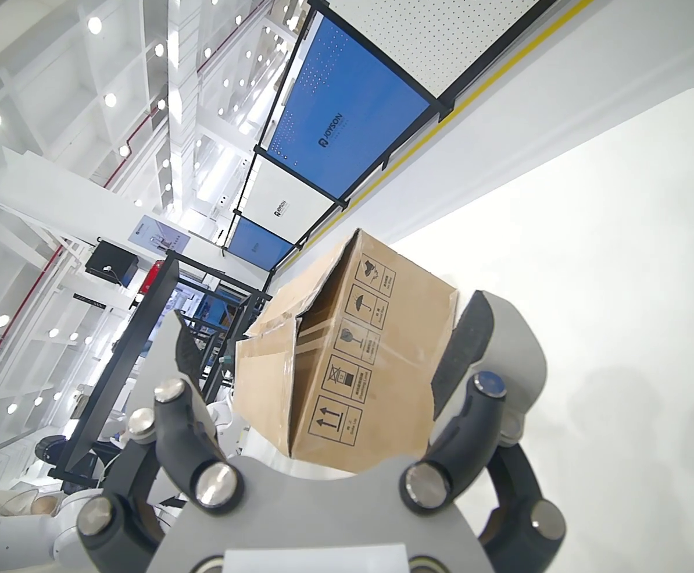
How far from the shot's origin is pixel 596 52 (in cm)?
108.6

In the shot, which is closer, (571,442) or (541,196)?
(571,442)

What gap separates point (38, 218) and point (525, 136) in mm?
4957

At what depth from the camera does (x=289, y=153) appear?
296.0 cm

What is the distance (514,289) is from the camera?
0.989 feet

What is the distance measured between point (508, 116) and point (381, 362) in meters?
1.702

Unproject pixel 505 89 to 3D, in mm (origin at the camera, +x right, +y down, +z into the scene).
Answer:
(916, -1128, 1561)

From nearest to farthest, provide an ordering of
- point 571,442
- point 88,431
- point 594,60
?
1. point 571,442
2. point 88,431
3. point 594,60

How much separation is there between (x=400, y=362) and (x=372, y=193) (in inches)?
104.86

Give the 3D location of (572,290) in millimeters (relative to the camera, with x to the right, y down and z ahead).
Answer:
(201, 5, 251)

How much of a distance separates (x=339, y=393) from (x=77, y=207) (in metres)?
4.662

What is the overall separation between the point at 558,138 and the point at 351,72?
1.646 meters

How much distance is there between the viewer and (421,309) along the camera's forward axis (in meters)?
0.329

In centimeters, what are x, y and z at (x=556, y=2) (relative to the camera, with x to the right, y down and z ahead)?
(123.0, -165.3, 145.9)

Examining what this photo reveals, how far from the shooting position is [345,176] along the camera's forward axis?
3.087 meters

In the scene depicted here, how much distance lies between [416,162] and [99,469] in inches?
105.73

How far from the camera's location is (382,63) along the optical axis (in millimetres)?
1965

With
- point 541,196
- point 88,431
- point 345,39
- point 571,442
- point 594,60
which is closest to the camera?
point 571,442

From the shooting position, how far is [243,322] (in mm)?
1078

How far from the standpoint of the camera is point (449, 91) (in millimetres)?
2032

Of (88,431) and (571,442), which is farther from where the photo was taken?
(88,431)

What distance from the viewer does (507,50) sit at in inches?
67.95

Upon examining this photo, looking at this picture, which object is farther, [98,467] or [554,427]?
[98,467]
